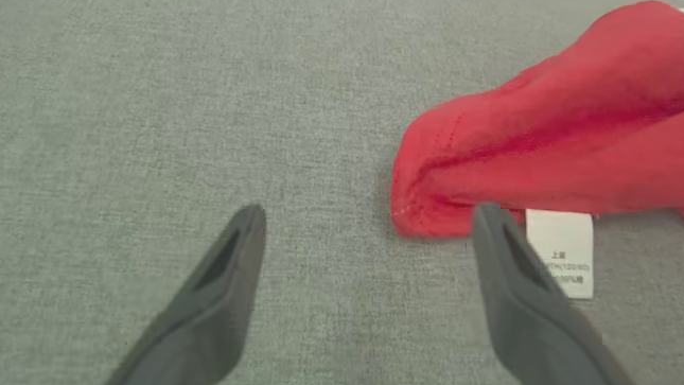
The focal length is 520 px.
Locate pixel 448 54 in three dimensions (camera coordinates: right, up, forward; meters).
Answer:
(0.058, 0.075, 0.281)

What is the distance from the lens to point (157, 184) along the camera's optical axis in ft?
0.630

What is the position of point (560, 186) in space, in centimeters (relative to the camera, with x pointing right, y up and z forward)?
(8.3, 0.2, 19.2)

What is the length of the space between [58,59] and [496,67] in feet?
0.705

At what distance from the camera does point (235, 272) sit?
9.0 centimetres

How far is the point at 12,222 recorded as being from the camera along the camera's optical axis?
17.5 centimetres

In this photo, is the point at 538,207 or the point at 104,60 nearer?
the point at 538,207

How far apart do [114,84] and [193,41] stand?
0.156 ft

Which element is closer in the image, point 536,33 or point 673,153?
point 673,153

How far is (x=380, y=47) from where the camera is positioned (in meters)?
0.274

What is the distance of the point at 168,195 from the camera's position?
190 millimetres

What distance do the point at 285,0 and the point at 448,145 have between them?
0.164m

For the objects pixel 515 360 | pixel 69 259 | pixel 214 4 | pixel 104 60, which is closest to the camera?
pixel 515 360

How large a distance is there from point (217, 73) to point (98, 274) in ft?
0.361

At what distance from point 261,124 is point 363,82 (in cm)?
5.8

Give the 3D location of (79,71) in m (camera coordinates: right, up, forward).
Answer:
(-0.114, 0.053, 0.228)

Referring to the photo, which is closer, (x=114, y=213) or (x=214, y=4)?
(x=114, y=213)

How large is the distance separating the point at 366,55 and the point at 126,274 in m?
0.160

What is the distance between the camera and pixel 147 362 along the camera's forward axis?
7.3cm

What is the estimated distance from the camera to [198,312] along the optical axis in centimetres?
8.2

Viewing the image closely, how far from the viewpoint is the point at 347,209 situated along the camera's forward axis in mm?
197

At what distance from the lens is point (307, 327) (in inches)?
6.56

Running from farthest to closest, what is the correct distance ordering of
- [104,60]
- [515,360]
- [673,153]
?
[104,60] → [673,153] → [515,360]
